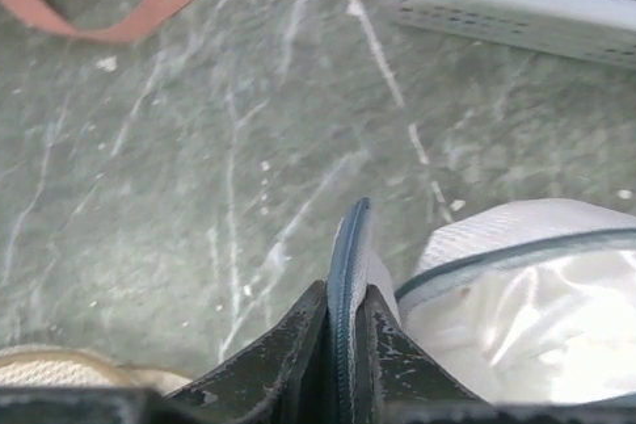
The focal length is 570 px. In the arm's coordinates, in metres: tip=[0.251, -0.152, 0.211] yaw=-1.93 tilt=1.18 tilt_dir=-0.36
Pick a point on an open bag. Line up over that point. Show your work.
Open bag: pixel (589, 330)
Where the gripper would land: (352, 352)
Gap right in the image ~ 0.108 m
Gap up in the image ~ 0.004 m
Image right, in the arm's axes = (cos(yaw), sin(yaw)) = (cos(-1.93), sin(-1.93)) = (-0.352, -0.936)
Image up, in the arm's axes = (-sin(yaw), cos(yaw)) = (0.936, -0.352)
Move = gap right * image right + gap up * image up = 0.108 * (-0.352, -0.936) + 0.004 * (0.936, -0.352) = (-0.034, -0.102) m
New position = tip + move = (0.251, -0.152) + (-0.034, -0.102) = (0.217, -0.254) m
Distance to move = sqrt((-0.034)**2 + (-0.102)**2) = 0.108 m
Lined up before moving (within 0.02 m)? 0.108 >= 0.02, so no
